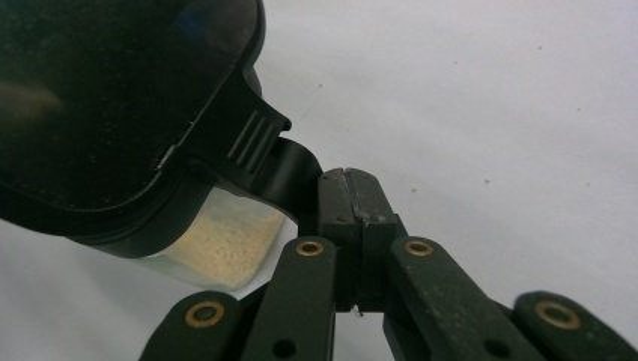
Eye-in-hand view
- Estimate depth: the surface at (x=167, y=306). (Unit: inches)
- Depth: 5.9 inches.
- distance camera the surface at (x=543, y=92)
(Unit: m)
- Roughly 0.171 meters from the viewpoint.
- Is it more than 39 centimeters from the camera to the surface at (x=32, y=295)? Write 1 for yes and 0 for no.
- 0
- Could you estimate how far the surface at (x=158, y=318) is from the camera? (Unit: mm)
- 148 millimeters or so.
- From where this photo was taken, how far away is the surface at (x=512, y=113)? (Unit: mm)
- 168 millimeters.
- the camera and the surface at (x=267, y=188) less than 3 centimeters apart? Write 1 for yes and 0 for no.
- 0
